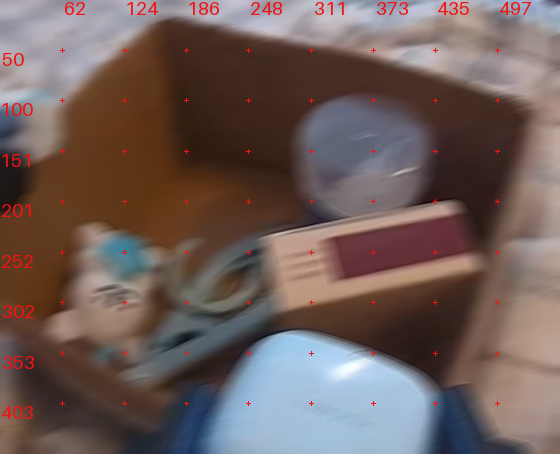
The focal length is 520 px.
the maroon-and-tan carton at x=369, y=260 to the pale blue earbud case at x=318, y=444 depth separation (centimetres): 8.6
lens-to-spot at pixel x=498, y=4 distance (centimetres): 45.9
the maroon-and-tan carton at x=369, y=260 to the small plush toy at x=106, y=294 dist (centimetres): 14.7
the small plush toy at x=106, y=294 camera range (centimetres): 25.6
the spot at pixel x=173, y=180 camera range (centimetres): 34.9
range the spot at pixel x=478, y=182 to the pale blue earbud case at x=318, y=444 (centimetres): 20.5
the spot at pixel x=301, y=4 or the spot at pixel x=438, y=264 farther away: spot at pixel x=301, y=4
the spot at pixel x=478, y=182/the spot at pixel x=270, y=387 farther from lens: spot at pixel x=478, y=182
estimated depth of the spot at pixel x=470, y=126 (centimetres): 23.7
